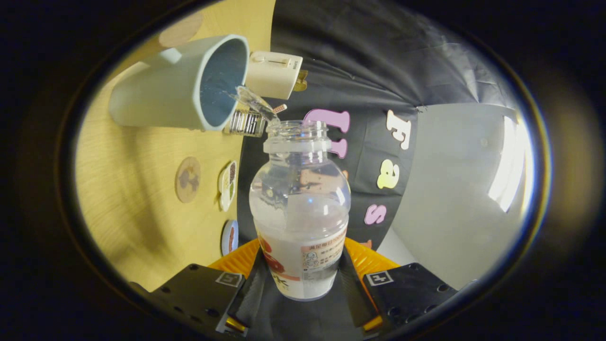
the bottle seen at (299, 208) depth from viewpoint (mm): 81
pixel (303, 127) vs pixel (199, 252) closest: pixel (303, 127)
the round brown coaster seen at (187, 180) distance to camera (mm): 179
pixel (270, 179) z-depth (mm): 88
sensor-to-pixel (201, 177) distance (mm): 233
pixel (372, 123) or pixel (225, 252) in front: pixel (225, 252)
